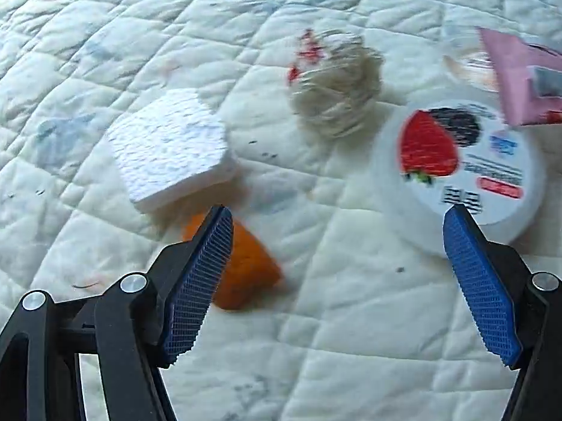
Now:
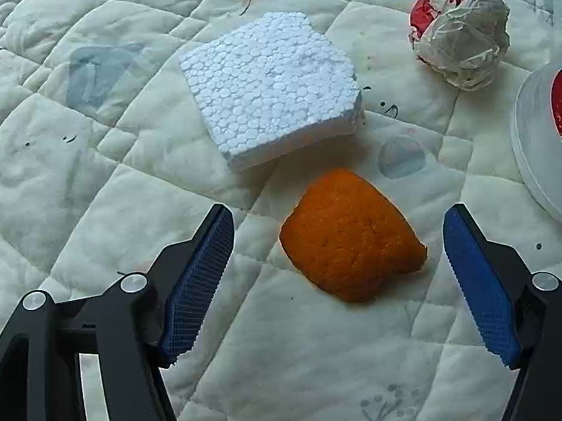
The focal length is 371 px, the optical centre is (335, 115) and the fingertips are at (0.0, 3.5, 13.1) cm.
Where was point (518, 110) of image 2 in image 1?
[379, 150]
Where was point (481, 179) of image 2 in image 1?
[347, 212]
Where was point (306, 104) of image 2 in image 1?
[187, 162]
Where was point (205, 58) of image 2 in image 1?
[124, 130]
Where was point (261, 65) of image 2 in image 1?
[160, 134]
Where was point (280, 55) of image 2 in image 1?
[174, 125]
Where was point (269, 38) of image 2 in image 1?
[168, 111]
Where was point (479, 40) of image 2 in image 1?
[330, 96]
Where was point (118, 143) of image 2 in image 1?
[74, 194]
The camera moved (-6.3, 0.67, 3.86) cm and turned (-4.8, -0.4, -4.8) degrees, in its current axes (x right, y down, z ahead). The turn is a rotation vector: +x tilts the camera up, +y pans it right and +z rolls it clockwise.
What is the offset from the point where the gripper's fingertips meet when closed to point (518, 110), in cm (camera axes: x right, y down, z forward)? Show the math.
Same point in image 1: (379, 150)
Lens distortion: too large to triangulate
Depth by eye ≈ 15.8 cm
Right of the camera ≈ 8.5 cm
Down from the camera ≈ -0.2 cm
Offset = (right, down, depth) - fingertips = (8.5, -0.2, 15.8) - (0.0, 3.5, 13.1) = (8.5, -3.7, 2.7) cm
Would closing now pinch that exact spot? no
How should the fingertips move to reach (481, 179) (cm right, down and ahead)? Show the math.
Same point in image 1: (347, 212)
Lens distortion: too large to triangulate
Depth by eye ≈ 15.9 cm
Right of the camera ≈ 6.7 cm
Down from the camera ≈ 2.9 cm
Offset = (right, down, depth) - fingertips = (6.7, 2.9, 15.9) - (0.0, 3.5, 13.1) = (6.7, -0.6, 2.8) cm
Would closing now pinch that exact spot? no
